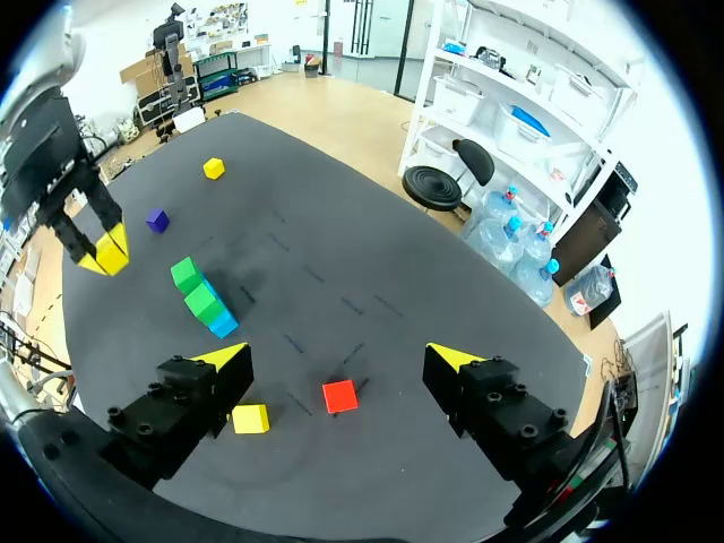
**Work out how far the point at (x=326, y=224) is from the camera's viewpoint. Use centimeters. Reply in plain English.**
The range from the camera to the point at (x=326, y=224) is 36.4 cm.

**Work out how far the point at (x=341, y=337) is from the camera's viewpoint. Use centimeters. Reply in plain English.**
The range from the camera to the point at (x=341, y=337) is 27.2 cm.

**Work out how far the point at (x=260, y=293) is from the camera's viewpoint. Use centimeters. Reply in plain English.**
The range from the camera to the point at (x=260, y=293) is 29.3 cm.

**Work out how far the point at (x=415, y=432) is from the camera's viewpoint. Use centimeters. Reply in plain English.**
The range from the camera to the point at (x=415, y=432) is 21.3 cm.

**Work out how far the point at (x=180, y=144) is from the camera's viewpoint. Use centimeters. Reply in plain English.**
The range from the camera to the point at (x=180, y=144) is 49.8 cm.

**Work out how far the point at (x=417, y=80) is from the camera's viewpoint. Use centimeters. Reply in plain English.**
The range from the camera to the point at (x=417, y=80) is 240.4 cm.

